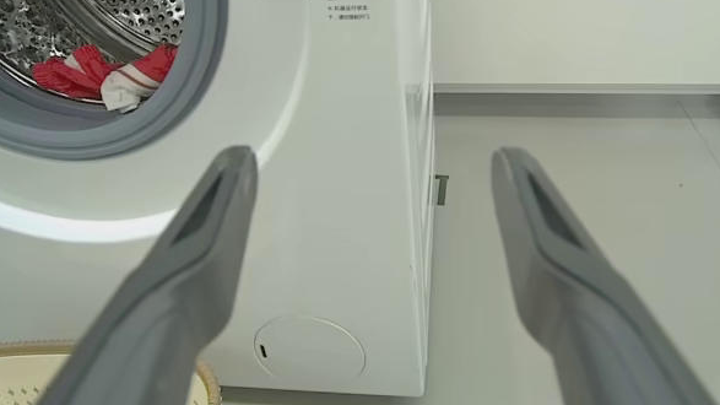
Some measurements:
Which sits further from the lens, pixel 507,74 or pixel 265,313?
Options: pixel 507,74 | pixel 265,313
pixel 507,74
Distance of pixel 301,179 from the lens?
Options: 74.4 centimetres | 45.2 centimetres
45.2 centimetres
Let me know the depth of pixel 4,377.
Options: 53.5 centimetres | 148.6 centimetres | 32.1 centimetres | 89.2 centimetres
53.5 centimetres
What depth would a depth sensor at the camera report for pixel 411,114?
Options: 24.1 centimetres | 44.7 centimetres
44.7 centimetres
